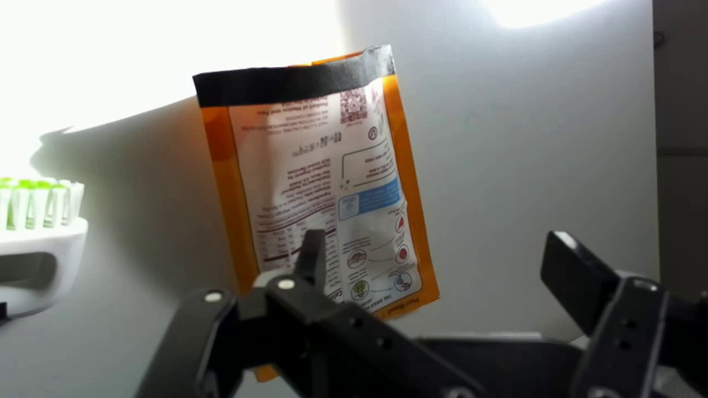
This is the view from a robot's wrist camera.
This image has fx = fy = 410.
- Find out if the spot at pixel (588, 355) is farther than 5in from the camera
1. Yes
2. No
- 2.
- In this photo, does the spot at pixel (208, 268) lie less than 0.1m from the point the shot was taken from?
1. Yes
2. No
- 2.
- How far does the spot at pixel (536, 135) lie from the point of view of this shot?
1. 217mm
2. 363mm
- 2.
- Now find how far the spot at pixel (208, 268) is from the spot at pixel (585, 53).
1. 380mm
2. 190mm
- 1.
